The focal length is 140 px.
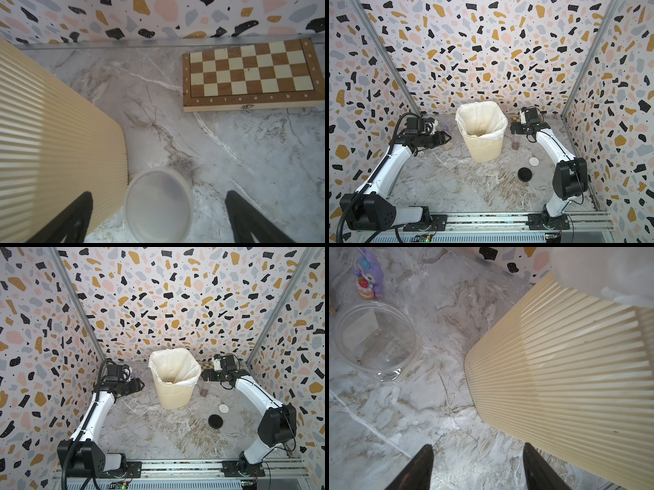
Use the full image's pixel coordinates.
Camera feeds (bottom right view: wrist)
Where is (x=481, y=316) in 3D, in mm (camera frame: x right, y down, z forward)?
(-30, -132, 380)

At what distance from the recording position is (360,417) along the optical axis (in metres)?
0.205

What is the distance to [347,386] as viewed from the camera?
0.203 m

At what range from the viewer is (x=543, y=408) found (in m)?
0.153

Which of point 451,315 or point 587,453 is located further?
point 451,315

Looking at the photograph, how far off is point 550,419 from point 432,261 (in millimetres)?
402

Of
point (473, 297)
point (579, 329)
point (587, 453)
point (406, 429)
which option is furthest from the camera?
point (473, 297)

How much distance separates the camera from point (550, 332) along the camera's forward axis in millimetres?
127

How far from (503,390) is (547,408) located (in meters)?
0.071

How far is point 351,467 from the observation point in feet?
0.619

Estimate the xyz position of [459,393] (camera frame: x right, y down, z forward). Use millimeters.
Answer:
(-74, 55, 307)

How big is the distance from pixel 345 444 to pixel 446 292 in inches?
13.44

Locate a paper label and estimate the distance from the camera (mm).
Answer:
(362, 329), 227 mm

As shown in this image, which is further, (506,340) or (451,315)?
(451,315)

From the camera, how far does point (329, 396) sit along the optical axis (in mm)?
189

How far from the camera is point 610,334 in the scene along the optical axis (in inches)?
3.72

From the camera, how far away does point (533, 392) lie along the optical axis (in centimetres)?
15.7

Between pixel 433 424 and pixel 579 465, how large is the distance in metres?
0.240
